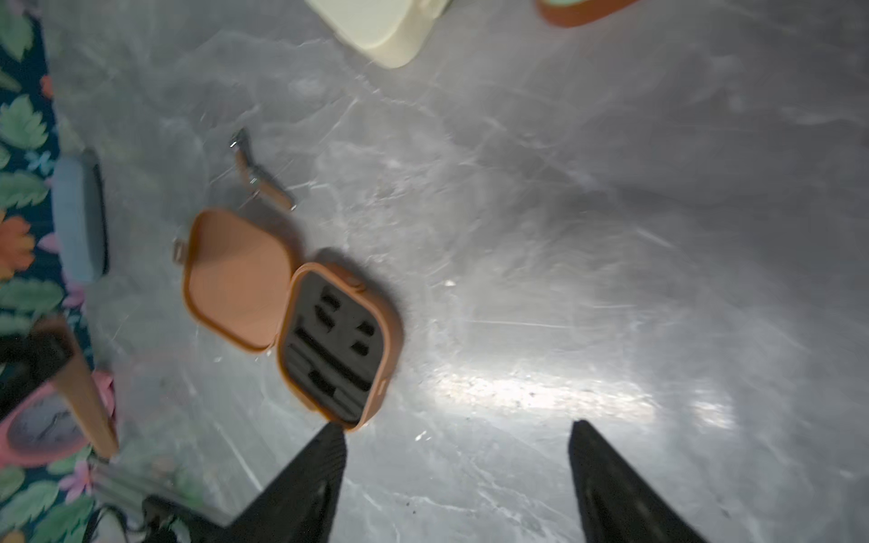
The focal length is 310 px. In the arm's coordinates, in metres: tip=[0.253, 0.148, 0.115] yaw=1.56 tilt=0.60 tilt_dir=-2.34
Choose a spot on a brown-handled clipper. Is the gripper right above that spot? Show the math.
Brown-handled clipper: at (258, 178)
Where the gripper would land: (521, 342)
Error right in the picture ~ -0.241 m
Error up in the picture ~ 0.113 m
Picture right, in the arm's axes = (cos(yaw), sin(yaw)) = (cos(1.56), sin(1.56)) = (0.011, 1.000)
Picture up, in the arm's axes = (-sin(yaw), cos(yaw)) = (-1.000, 0.011)
Move = error right * picture right + error up * picture up = -0.241 * (0.011, 1.000) + 0.113 * (-1.000, 0.011) = (-0.116, -0.240) m
Target = tip + move = (0.253, 0.148) + (-0.116, -0.240) = (0.137, -0.092) m
Length of the move = sqrt((-0.116)**2 + (-0.240)**2) = 0.267 m
Lined up (within 0.02 m)? 0.267 >= 0.02, so no
